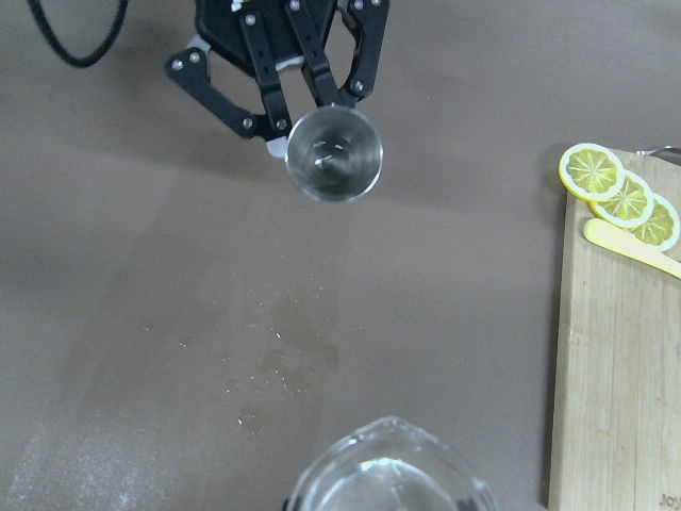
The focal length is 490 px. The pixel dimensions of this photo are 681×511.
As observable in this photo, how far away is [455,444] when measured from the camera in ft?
1.343

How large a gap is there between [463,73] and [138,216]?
339 mm

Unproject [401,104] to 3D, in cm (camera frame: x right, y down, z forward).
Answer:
(5.8, -14.5, 47.8)

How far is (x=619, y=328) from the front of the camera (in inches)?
16.77

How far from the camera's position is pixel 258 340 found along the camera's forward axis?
0.416 m

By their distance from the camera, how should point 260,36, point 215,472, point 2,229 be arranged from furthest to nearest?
point 2,229 > point 215,472 > point 260,36

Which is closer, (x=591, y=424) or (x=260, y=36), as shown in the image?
(x=260, y=36)

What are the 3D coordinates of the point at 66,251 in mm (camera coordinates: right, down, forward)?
(-235, -2, 420)

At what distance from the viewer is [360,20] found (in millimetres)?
271

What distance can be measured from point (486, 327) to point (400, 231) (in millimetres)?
114

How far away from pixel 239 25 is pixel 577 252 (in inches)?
13.38

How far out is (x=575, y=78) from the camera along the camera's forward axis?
1.642 feet

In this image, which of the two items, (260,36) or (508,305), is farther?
(508,305)

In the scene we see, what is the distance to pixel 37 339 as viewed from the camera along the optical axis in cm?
40.1

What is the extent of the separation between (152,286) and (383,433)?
0.754 feet

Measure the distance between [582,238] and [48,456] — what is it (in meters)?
0.481

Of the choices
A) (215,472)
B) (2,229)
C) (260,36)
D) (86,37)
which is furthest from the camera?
(86,37)

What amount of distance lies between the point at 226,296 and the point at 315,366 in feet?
0.319

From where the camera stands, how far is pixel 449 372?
423 millimetres

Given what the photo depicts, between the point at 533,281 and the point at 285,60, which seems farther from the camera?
the point at 533,281

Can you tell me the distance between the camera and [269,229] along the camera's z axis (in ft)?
1.441

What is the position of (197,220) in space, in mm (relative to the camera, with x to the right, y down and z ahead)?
(-128, -29, 435)

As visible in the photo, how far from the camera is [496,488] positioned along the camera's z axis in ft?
1.325
